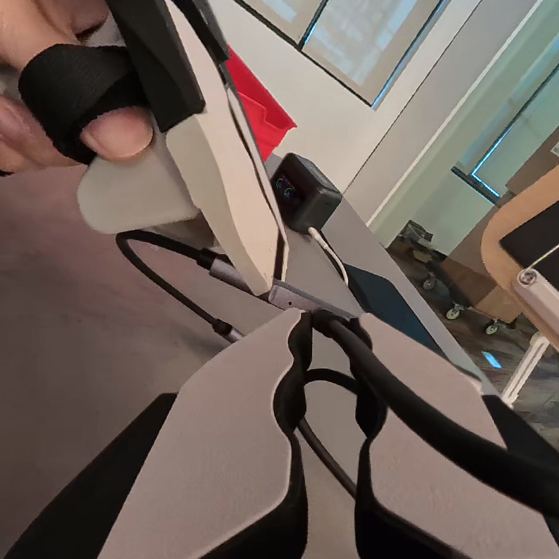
Quick one: depth of the point at (4, 37)? 0.160 metres.
The point at (444, 213) closer than the point at (459, 426)? No.
Depth of the point at (425, 498) from the viewer? 0.066 metres.
Depth estimate for the point at (391, 243), please. 3.929 metres.
For this image, is the point at (499, 485) less than 0.16 metres away from the camera? Yes.
